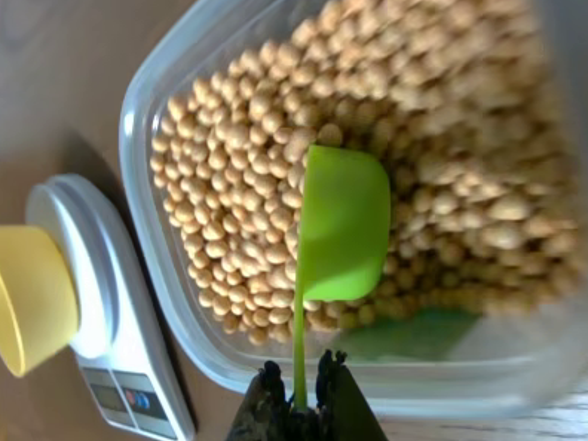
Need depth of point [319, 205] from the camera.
Estimated at 12.4 centimeters.
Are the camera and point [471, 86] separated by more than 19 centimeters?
No.
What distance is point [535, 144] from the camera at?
About 10.3 centimeters.
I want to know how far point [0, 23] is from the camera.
It's roughly 45.1 centimeters from the lens.
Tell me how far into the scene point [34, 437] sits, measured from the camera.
75.2 centimeters.
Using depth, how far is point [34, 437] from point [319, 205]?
Best guess: 83.5 centimeters.
